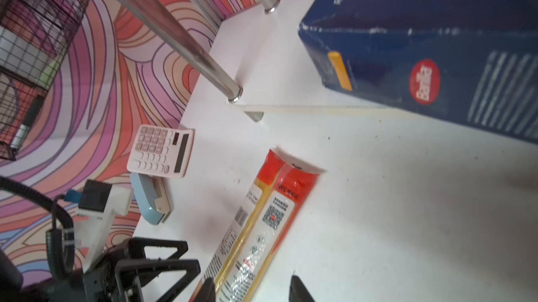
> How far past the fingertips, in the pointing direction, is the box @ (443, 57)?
roughly 6.2 cm
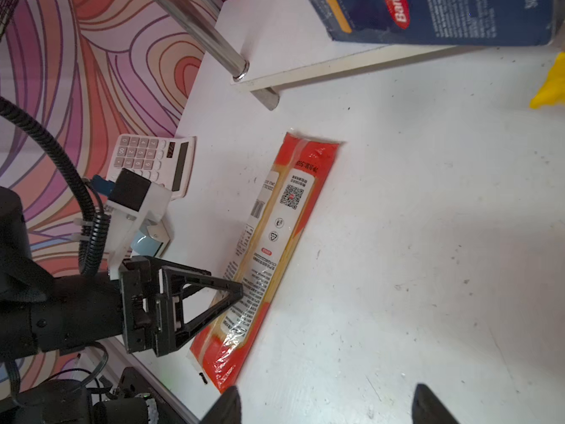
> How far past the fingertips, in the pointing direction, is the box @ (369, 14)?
roughly 21.6 cm
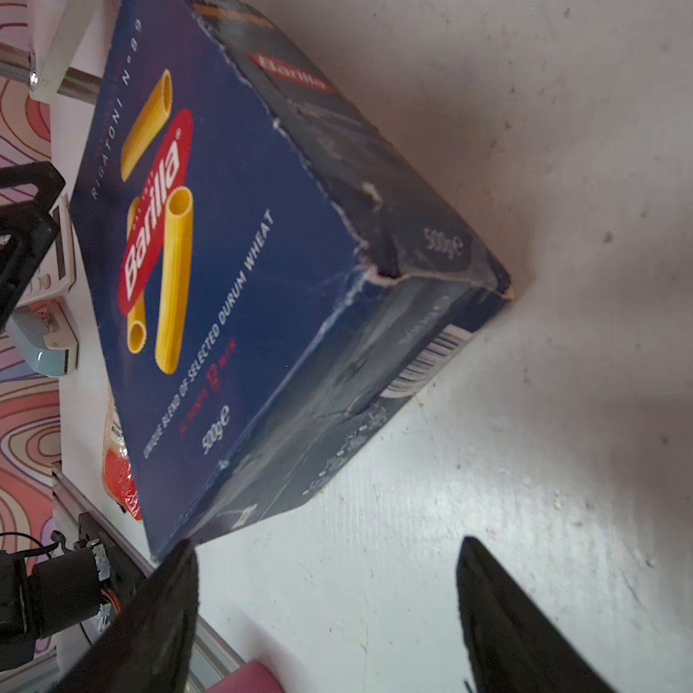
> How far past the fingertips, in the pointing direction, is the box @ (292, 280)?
roughly 2.9 cm
